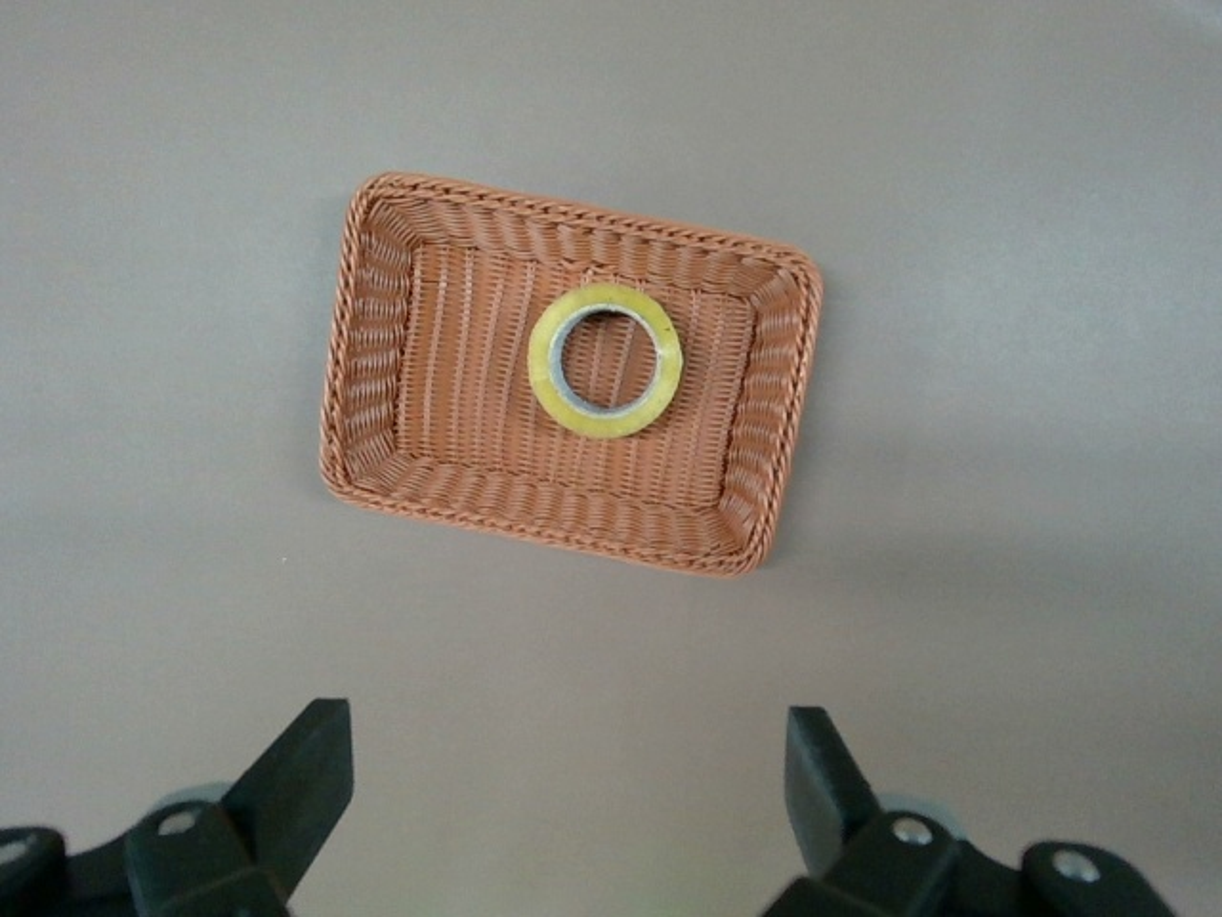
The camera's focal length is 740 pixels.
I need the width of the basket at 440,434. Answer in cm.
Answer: I'd say 24.3 cm.
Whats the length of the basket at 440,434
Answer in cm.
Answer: Approximately 34.5 cm.
